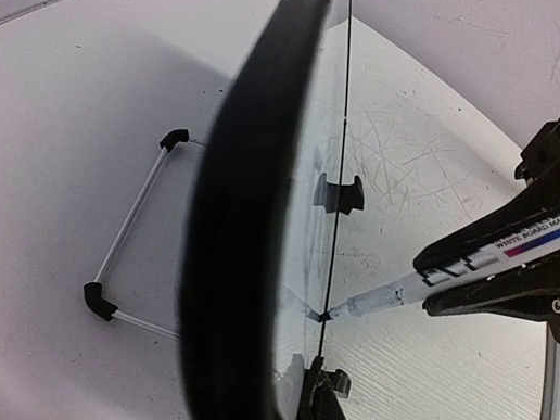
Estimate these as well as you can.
The real-world distance between point (422, 193) and point (48, 359) is approximately 37.4 cm.
The z-distance from the camera to point (158, 387) is 19.2 cm.
From where the picture was taken, point (403, 145) is about 42.2 cm away.
Of the two, point (43, 244) and point (422, 193), the one nearest the camera is point (43, 244).
Depth-wise, of point (78, 298) and point (26, 143), the nearer is point (78, 298).
Point (78, 298) and point (158, 387) are 7.3 cm apart.
The range from the camera to point (48, 359) is 17.4 cm.
